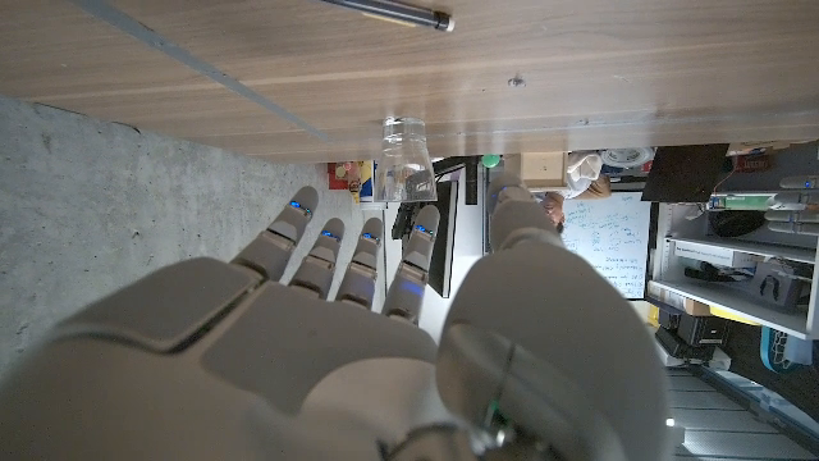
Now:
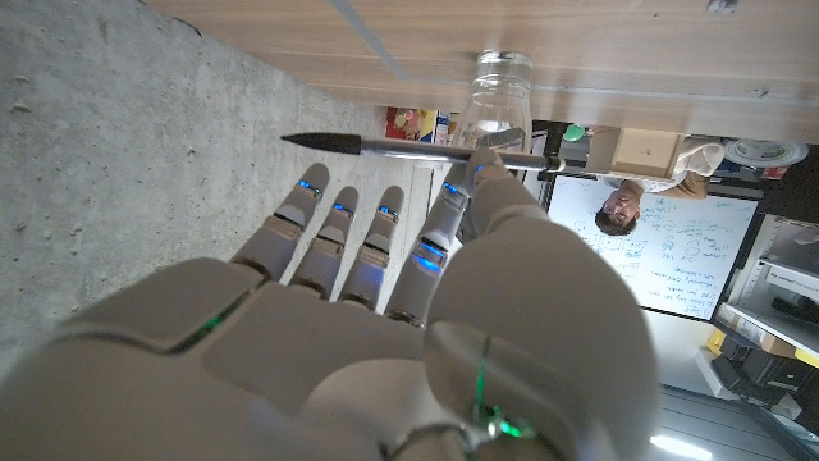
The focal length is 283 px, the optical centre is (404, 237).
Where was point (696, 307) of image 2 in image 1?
[631, 289]
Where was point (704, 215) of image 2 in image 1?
[616, 210]
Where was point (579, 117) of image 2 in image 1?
[485, 150]
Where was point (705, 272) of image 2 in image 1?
[629, 257]
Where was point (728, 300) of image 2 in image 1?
[653, 277]
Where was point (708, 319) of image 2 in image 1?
[642, 297]
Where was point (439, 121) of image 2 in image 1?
[375, 167]
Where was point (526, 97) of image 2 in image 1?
[424, 147]
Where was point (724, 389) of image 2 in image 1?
[670, 357]
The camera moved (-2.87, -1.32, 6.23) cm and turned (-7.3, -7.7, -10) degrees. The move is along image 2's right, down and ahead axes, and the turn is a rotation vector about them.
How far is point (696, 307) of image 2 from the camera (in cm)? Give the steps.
In image 1: (631, 289)
Lens distortion: small
With the camera's turn undone = (631, 289) rotated by (7.3, 7.7, 10) degrees = (683, 302)
Shift in x = 683 - 696 = -13 px
Pixels from centre = 683 - 404 = 279 px
Depth = (focal length · move right - pixels from centre · move ahead) / shift = (283 · (-2.87) - 279 · 6.23) / (-13) = (-812.21 - 1738.17) / (-13) = -2550.38 / (-13) = 196.2 cm
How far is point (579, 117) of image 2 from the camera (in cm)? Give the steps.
In image 1: (485, 150)
Lens distortion: small, but non-square pixels can throw off triangulation
Estimated depth ≈ 54.9 cm
